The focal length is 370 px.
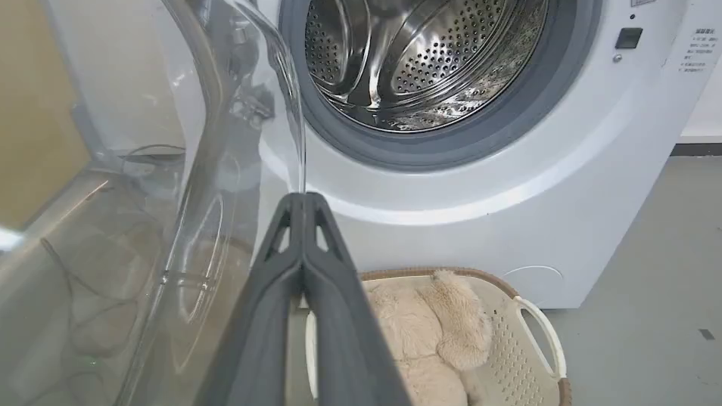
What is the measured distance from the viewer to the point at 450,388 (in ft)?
1.63

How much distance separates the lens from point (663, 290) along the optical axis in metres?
0.76

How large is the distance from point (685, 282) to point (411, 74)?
2.178ft

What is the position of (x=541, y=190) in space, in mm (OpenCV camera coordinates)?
(233, -17, 516)

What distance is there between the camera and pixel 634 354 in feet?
2.17

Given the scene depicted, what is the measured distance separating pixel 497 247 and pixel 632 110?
0.792 feet

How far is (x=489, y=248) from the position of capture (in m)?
0.58

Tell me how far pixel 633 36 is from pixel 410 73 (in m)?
0.43

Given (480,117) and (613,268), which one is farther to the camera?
(613,268)

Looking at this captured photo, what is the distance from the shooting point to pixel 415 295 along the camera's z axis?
21.14 inches

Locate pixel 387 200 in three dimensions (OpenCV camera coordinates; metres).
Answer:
(0.034, -0.004, 0.535)

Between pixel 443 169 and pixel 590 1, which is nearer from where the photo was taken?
pixel 590 1

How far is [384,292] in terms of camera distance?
55.2 cm

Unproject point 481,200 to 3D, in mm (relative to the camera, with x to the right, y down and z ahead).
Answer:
(164, -4, 540)

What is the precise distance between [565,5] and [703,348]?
62.8cm

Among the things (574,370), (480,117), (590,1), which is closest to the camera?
(590,1)

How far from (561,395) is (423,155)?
0.32 metres

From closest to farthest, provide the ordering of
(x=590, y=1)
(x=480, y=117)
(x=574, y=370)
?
(x=590, y=1), (x=480, y=117), (x=574, y=370)

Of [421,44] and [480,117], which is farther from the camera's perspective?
[421,44]

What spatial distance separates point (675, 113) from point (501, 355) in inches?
14.81

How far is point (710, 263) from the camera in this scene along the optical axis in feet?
2.66

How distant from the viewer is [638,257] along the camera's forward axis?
0.82m

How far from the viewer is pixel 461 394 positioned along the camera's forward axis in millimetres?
509
